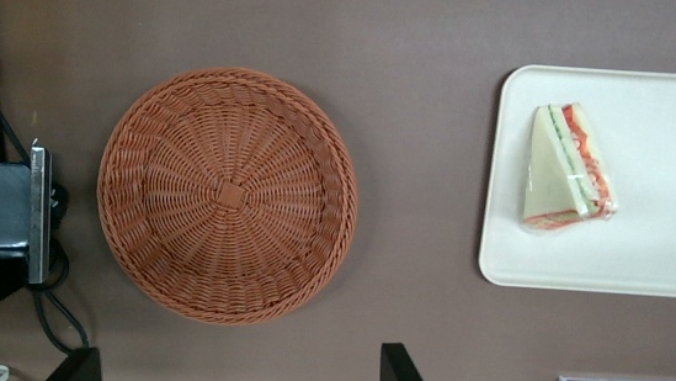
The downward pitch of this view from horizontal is 79°.
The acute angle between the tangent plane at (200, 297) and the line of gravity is 42°.
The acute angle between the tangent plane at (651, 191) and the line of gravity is 90°.
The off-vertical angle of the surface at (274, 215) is 89°.
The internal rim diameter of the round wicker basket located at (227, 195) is 276 mm.
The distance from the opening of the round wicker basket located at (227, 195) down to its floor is 45 mm.
